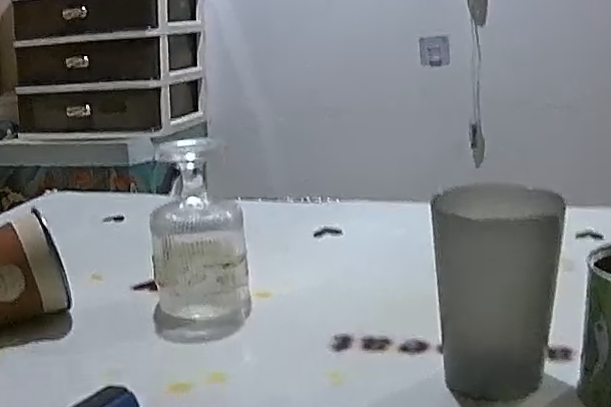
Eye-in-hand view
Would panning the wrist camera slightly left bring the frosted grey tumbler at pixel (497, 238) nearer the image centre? No.
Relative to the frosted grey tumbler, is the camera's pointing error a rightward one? No.
